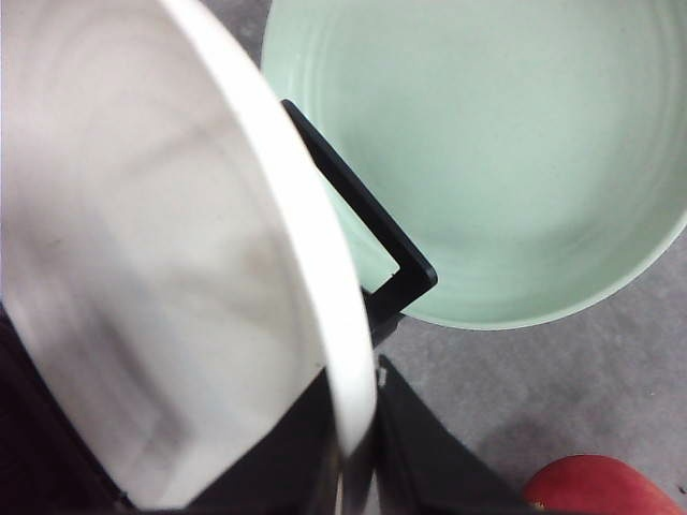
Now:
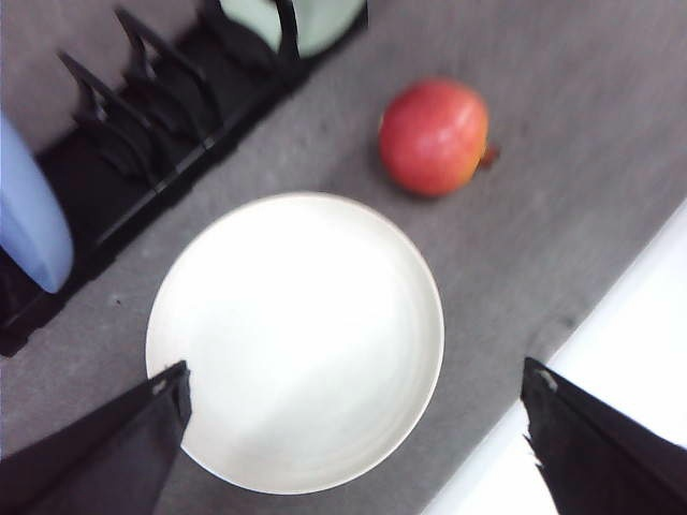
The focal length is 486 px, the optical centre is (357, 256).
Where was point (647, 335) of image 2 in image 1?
out of view
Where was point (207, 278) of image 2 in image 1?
out of view
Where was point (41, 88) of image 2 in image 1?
out of view
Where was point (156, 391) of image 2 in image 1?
on the gripper
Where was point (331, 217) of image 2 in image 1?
out of view
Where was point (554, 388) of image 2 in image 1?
on the gripper
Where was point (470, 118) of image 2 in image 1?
out of view
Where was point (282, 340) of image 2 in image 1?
out of view
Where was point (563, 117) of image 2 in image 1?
out of view
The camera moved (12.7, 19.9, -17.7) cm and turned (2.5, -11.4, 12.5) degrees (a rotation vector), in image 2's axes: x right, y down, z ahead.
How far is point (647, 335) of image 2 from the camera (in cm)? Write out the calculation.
Match in image 1: out of view, so can't triangulate
Depth by eye ≈ 34.7 cm
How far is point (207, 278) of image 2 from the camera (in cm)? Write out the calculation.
Match in image 1: out of view, so can't triangulate
Depth by eye ≈ 36.5 cm
